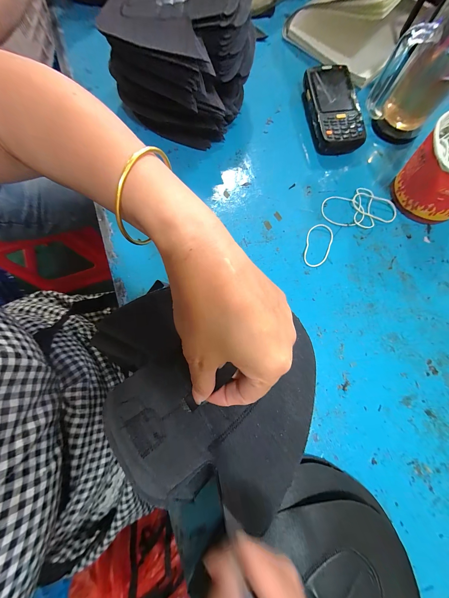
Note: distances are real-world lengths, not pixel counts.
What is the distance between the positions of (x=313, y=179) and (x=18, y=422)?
0.433 metres

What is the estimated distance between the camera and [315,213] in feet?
1.029

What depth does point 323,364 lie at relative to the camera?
0.264m

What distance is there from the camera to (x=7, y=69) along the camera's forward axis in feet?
0.456

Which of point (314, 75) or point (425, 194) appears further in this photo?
point (314, 75)

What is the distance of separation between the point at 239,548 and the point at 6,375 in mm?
185

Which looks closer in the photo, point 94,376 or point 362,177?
point 94,376

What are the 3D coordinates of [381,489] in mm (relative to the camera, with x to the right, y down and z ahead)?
(170, 206, 233)

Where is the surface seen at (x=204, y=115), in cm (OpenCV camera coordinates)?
(-2.7, -24.4, 28.6)

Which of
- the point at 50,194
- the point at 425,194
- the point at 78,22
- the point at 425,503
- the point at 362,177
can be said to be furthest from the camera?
the point at 50,194

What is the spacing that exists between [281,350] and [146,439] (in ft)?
0.428

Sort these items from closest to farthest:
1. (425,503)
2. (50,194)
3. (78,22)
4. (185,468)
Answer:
1. (185,468)
2. (425,503)
3. (78,22)
4. (50,194)

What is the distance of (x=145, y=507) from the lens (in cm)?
33.7

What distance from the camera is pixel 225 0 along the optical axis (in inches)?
9.89

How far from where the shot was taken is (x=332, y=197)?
323 mm

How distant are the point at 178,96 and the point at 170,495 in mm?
403

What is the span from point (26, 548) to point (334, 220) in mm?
444

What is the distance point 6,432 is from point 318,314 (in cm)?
31.1

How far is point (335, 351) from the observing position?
268mm

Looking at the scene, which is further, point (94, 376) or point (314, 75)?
point (314, 75)

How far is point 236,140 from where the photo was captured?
0.343m

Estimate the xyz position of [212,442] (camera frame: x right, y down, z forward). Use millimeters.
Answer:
(-9, 111, 167)

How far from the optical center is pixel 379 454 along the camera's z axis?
242mm
